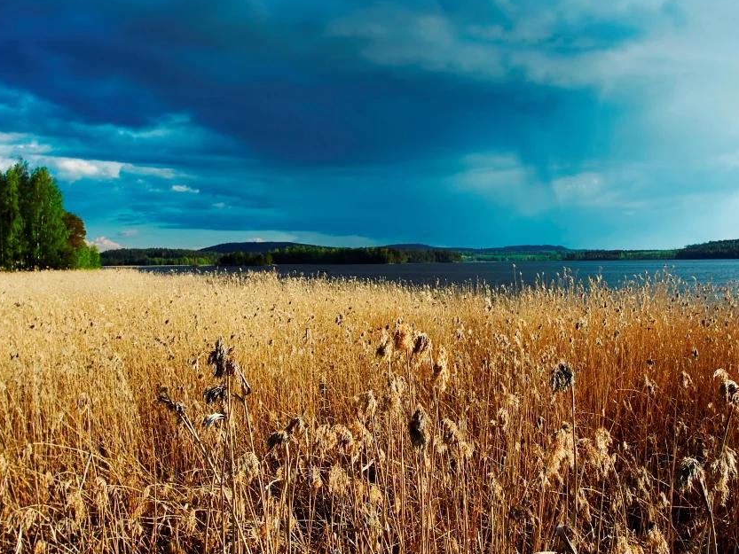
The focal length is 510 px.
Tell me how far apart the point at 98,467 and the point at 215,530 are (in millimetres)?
1581

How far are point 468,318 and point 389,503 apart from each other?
6.25 m

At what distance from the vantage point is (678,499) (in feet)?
11.8

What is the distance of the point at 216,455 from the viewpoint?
2927mm

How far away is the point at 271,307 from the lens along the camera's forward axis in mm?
10083

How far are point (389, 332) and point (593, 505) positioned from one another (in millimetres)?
2029

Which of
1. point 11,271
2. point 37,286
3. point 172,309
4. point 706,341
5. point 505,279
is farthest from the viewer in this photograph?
point 505,279

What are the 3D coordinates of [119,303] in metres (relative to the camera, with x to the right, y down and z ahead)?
(-5.58, 0.61, 11.63)

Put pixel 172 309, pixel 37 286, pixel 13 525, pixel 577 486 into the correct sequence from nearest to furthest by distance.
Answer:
pixel 577 486 < pixel 13 525 < pixel 172 309 < pixel 37 286

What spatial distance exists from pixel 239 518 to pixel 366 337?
3840 mm

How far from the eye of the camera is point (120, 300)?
1253 cm

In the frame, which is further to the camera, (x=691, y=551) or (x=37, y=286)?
(x=37, y=286)

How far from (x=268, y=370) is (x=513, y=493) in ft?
10.6

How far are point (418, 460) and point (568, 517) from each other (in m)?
1.19

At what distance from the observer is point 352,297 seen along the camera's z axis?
12.6 meters

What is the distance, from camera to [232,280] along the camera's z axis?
22809 millimetres

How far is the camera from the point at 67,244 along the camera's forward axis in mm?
53474

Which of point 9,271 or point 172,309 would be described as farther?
point 9,271

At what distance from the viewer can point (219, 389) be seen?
2040 millimetres

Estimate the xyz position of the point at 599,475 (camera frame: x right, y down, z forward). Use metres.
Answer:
(1.27, 1.09, 2.71)

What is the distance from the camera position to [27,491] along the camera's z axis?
3810mm

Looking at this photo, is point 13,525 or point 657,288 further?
point 657,288

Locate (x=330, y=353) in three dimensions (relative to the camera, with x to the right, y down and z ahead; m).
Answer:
(-0.46, 0.93, 6.14)
